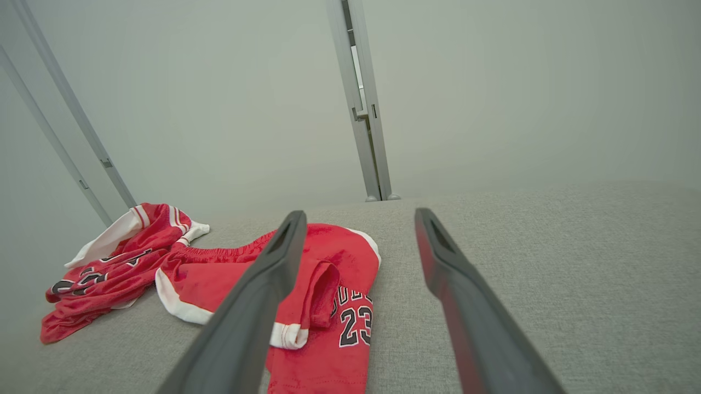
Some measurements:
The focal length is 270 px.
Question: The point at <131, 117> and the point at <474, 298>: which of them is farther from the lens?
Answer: the point at <131, 117>

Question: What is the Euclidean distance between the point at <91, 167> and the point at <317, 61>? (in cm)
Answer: approximately 97.8 centimetres

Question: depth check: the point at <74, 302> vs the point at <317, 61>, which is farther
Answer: the point at <317, 61>

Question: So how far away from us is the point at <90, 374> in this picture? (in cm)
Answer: approximately 27.8 centimetres

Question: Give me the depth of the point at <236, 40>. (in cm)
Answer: approximately 71.3 centimetres

